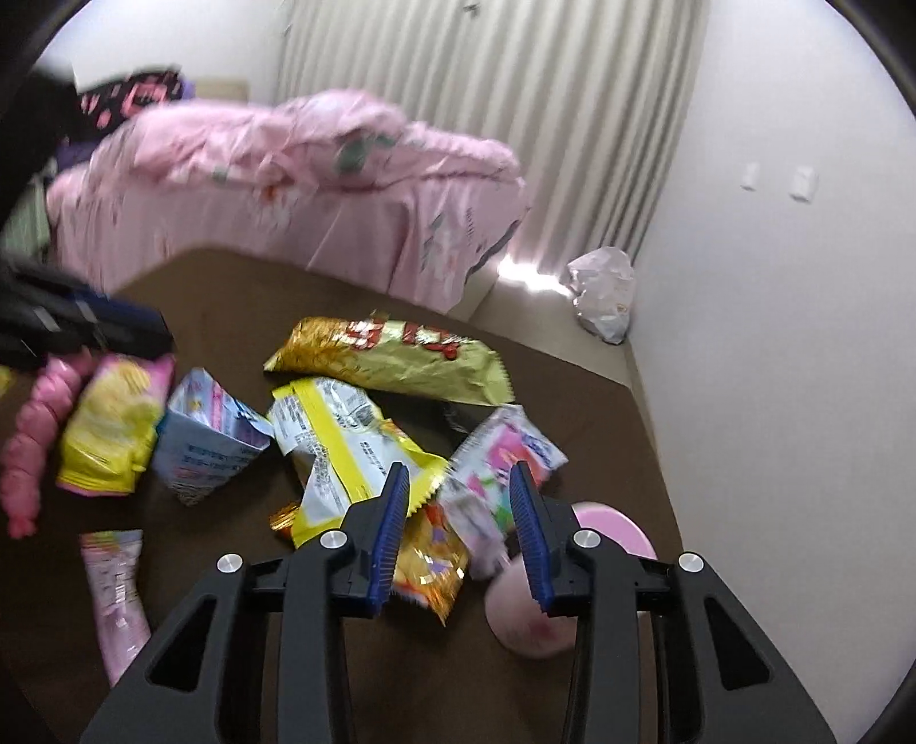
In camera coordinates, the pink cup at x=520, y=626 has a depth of 0.119 m.
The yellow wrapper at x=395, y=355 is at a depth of 0.209 m.
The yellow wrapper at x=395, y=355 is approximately 0.044 m in width.
